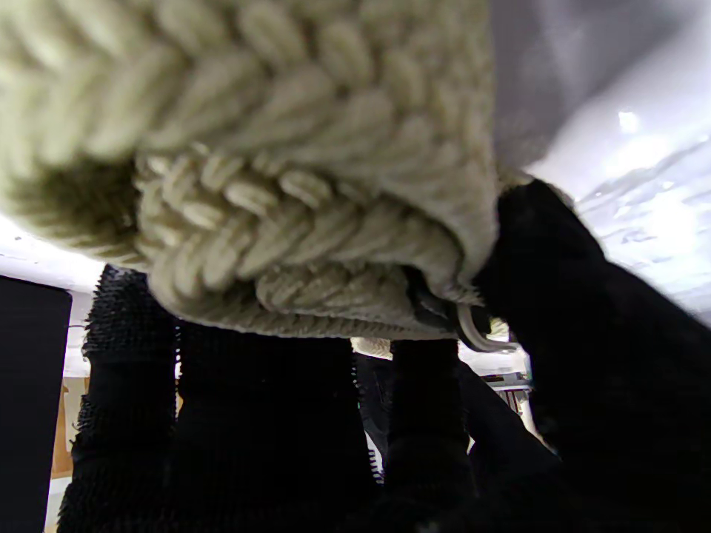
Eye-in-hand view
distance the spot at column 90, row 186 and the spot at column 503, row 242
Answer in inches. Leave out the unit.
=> 2.6
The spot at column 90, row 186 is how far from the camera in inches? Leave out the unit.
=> 2.2
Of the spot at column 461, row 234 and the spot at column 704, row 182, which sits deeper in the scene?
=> spot at column 704, row 182
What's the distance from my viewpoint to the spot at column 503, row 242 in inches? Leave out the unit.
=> 2.8
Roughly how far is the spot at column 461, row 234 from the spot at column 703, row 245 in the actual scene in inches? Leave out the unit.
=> 6.7
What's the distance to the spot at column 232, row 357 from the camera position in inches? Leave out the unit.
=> 3.3
